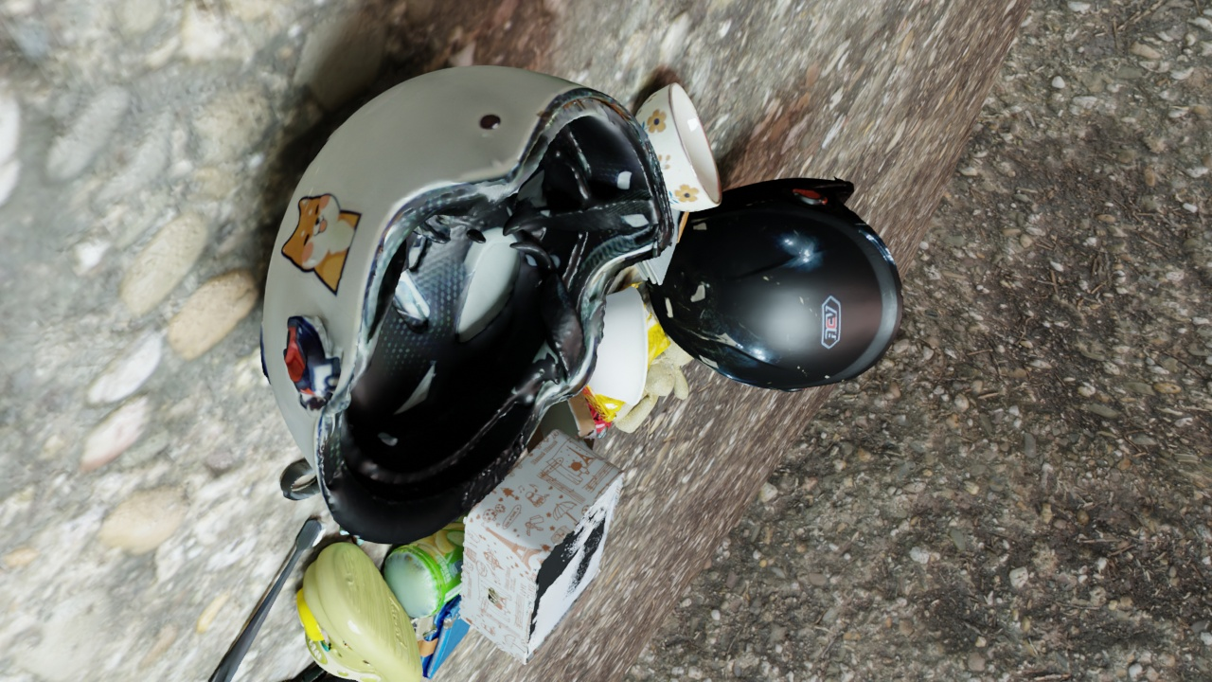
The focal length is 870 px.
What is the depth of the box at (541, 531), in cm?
81.4
